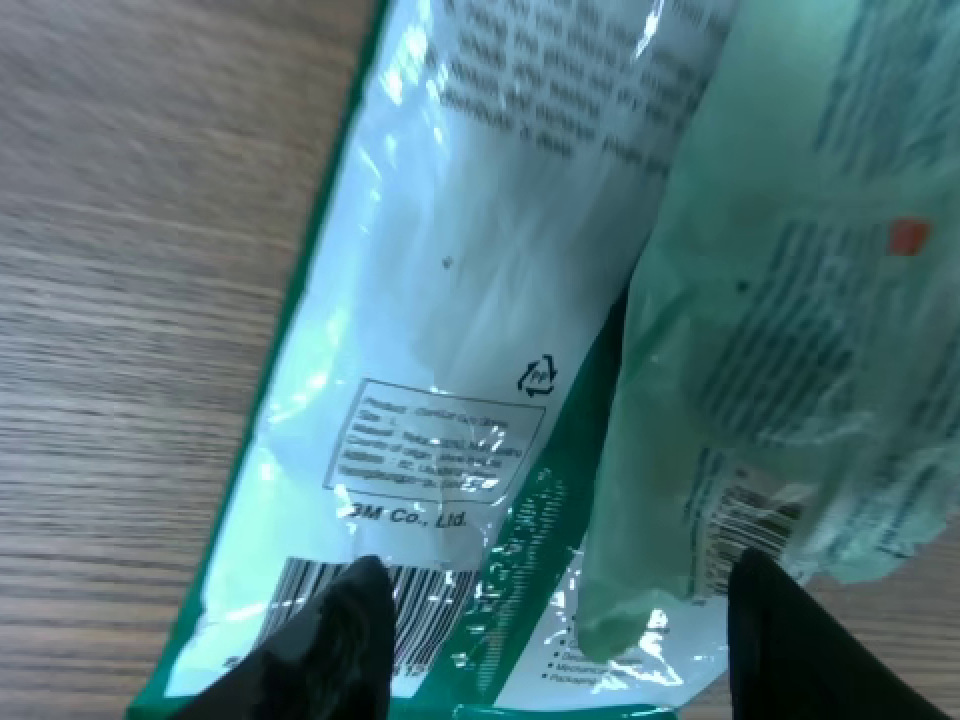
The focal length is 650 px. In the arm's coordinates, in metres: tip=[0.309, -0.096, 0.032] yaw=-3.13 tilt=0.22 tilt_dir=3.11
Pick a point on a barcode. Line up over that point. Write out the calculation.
Barcode: pixel (751, 523)
Where the gripper would land: (524, 469)
Offset right in the picture ≈ 0.034 m
Offset up in the picture ≈ 0.001 m
Picture right, in the arm's axes = (cos(yaw), sin(yaw)) = (cos(-3.13), sin(-3.13)) = (-1.000, -0.012)
Picture up, in the arm's axes = (-sin(yaw), cos(yaw)) = (0.012, -1.000)
Move = offset right × picture right + offset up × picture up = 0.034 × (-1.000, -0.012) + 0.001 × (0.012, -1.000) = (-0.034, -0.001) m
Target = tip + move = (0.309, -0.096) + (-0.034, -0.001) = (0.275, -0.097) m
Distance to move = √((-0.034)² + (-0.001)²) = 0.034 m
Lined up before moving (within 0.02 m)? 0.034 ≥ 0.02, so no
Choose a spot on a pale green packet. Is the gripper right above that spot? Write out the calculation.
Pale green packet: pixel (867, 267)
Where the gripper would land: (524, 469)
Offset right in the picture ≈ 0.045 m
Offset up in the picture ≈ 0.044 m
Picture right, in the arm's axes = (cos(yaw), sin(yaw)) = (cos(-3.13), sin(-3.13)) = (-1.000, -0.012)
Picture up, in the arm's axes = (-sin(yaw), cos(yaw)) = (0.012, -1.000)
Move = offset right × picture right + offset up × picture up = 0.045 × (-1.000, -0.012) + 0.044 × (0.012, -1.000) = (-0.044, -0.045) m
Target = tip + move = (0.309, -0.096) + (-0.044, -0.045) = (0.265, -0.141) m
Distance to move = √((-0.044)² + (-0.045)²) = 0.063 m
Lined up (within 0.02 m)? 0.063 ≥ 0.02, so no
